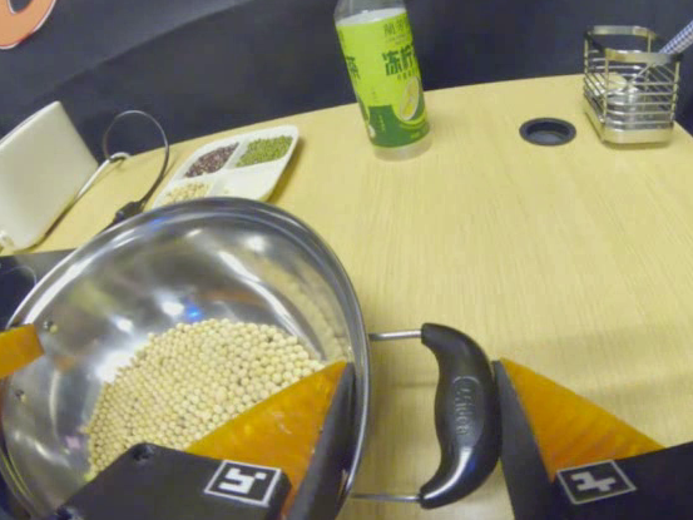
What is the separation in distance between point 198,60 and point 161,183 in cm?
27.3

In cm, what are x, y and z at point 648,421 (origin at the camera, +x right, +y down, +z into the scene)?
(13.8, 9.6, 14.1)

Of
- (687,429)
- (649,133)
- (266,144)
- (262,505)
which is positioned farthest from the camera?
(266,144)

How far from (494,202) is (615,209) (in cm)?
9.3

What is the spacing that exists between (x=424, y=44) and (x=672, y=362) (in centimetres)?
57.6

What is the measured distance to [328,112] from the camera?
506mm

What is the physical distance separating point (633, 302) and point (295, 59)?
1.974ft

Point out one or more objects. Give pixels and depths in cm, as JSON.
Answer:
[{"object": "table", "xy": [615, 254], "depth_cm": 21.6}]

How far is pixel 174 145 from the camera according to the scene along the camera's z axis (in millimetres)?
586

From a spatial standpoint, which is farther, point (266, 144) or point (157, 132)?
point (157, 132)

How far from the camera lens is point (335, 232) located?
32.2 cm

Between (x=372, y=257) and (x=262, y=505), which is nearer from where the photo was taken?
(x=262, y=505)

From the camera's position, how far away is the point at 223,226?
24.4 cm

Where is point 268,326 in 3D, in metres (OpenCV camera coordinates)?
(-0.049, 0.047, 0.245)

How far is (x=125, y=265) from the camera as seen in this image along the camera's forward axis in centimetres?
26.2

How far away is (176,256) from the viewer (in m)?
0.262

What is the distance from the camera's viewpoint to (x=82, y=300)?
25.3 centimetres

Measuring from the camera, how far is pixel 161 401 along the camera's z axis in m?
0.225
